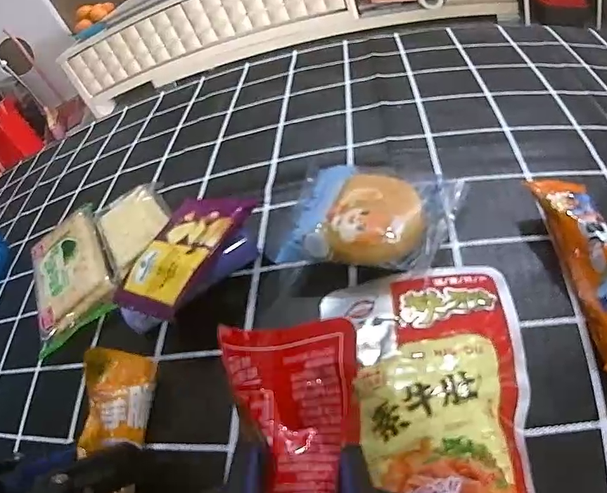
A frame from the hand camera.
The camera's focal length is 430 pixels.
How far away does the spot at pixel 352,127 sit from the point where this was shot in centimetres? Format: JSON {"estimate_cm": 28.7}
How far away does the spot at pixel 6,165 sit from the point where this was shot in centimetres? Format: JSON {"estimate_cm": 173.7}
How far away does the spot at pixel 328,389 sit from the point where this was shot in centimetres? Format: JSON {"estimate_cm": 11.3}
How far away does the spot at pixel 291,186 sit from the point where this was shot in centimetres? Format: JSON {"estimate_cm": 26.3}
